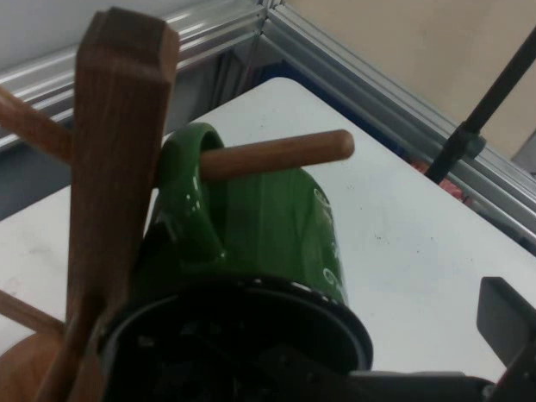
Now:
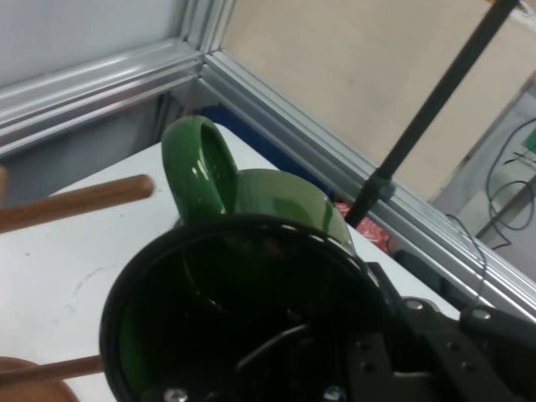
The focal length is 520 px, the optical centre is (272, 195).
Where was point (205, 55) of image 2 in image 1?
[268, 9]
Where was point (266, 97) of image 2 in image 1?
[333, 51]
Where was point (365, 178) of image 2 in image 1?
[446, 136]
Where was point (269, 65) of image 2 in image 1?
[335, 17]
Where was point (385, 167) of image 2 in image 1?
[472, 122]
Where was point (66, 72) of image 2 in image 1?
hidden
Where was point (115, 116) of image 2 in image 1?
[176, 77]
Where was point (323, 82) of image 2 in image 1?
[395, 33]
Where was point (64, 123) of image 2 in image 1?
hidden
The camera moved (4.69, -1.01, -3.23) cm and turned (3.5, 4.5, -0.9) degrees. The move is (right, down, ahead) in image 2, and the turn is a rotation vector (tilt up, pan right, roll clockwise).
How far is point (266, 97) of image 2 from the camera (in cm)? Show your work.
Same point in image 1: (333, 51)
Lens distortion: small
Corrected for the turn = (333, 51) rotated by (-3.5, -4.5, 0.9) degrees = (293, 86)
Disparity in x = 293 − 266 = 27 px
Pixels from centre = 293 − 272 = 21 px
Depth = (focal length × move right − pixels from centre × move ahead) / disparity = (520 × 4.69 − 21 × (-3.23)) / 27 = (2438.8 − (-67.83)) / 27 = 2506.63 / 27 = 92.8 cm
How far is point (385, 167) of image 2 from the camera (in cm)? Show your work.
Same point in image 1: (472, 122)
Lens distortion: small
Corrected for the turn = (472, 122) rotated by (-3.5, -4.5, 0.9) degrees = (426, 158)
Disparity in x = 426 − 385 = 41 px
Pixels from centre = 426 − 272 = 154 px
Depth = (focal length × move right − pixels from centre × move ahead) / disparity = (520 × 4.69 − 154 × (-3.23)) / 41 = (2438.8 − (-497.42)) / 41 = 2936.22 / 41 = 71.6 cm
